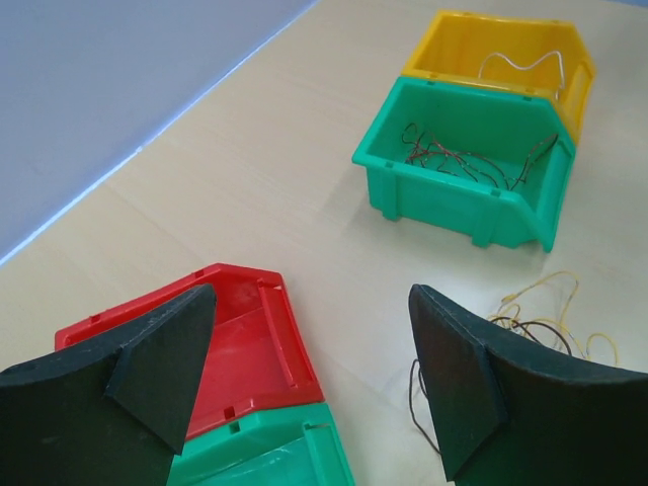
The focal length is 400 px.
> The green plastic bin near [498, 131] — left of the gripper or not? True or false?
False
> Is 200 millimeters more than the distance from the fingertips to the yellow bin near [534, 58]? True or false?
False
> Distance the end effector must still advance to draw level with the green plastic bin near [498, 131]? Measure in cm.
25.0
